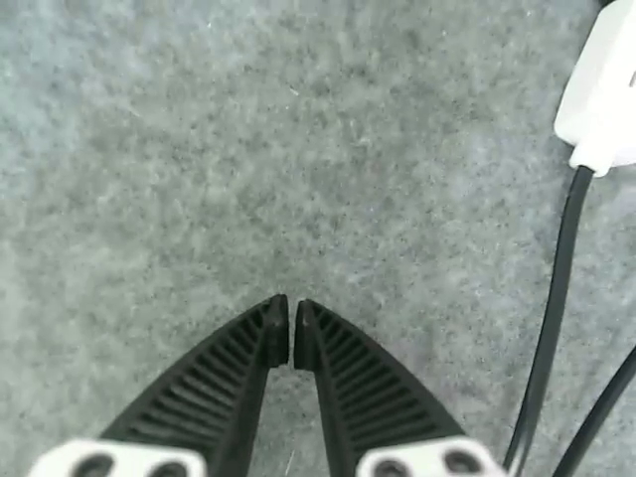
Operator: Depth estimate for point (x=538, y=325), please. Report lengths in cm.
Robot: I'd estimate 14.8 cm.
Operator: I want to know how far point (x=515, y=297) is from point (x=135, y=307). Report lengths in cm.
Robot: Approximately 11.6 cm.
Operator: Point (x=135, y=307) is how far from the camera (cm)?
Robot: It's 12.3 cm away.
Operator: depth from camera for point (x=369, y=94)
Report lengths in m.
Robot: The camera is 0.137 m from point (x=369, y=94).
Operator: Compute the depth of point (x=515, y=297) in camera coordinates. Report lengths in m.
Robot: It's about 0.146 m away.
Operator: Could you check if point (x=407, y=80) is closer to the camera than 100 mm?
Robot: no
